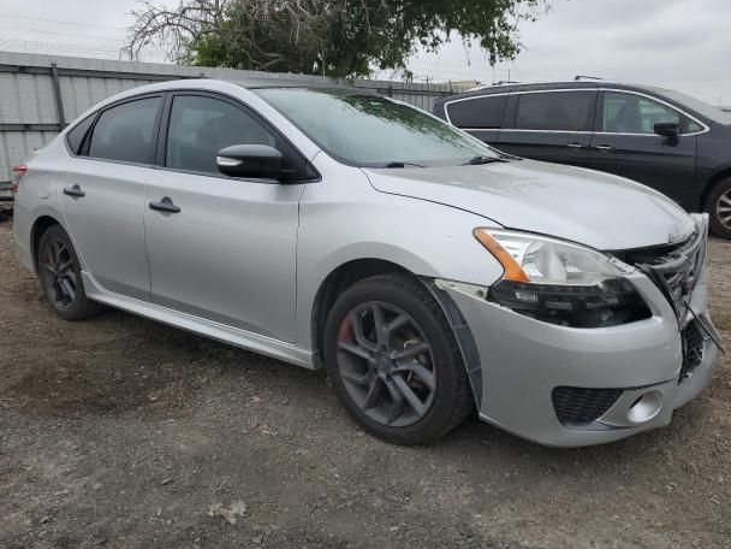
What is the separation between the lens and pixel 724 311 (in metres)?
4.47

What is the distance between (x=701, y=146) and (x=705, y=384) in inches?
199

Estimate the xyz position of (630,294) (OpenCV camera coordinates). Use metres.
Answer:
(0.95, 0.07, 2.33)

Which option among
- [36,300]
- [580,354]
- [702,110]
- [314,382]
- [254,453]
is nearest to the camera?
[580,354]

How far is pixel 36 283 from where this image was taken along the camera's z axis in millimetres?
5410

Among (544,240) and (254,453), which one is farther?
(254,453)

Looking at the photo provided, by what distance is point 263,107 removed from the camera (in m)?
3.21

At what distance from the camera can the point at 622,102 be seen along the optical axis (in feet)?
23.9

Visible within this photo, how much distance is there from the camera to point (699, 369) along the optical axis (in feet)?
8.89

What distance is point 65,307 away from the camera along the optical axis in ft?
14.6

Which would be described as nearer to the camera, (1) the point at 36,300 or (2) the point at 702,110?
(1) the point at 36,300

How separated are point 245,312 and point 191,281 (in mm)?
407

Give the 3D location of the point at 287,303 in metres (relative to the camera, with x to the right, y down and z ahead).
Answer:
(-0.36, 0.14, 3.00)

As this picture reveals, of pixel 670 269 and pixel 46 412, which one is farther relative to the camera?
pixel 46 412

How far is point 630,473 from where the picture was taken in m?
2.56

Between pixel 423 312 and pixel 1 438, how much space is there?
1983mm

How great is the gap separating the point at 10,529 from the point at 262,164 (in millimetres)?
1678

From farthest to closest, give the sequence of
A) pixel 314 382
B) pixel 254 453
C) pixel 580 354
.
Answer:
1. pixel 314 382
2. pixel 254 453
3. pixel 580 354

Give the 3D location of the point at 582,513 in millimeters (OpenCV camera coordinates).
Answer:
(776, 854, 2329)

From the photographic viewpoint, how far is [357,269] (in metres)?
2.85

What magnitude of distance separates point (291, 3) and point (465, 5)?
582cm

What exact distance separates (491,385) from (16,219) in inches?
151

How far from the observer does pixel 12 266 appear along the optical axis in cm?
598
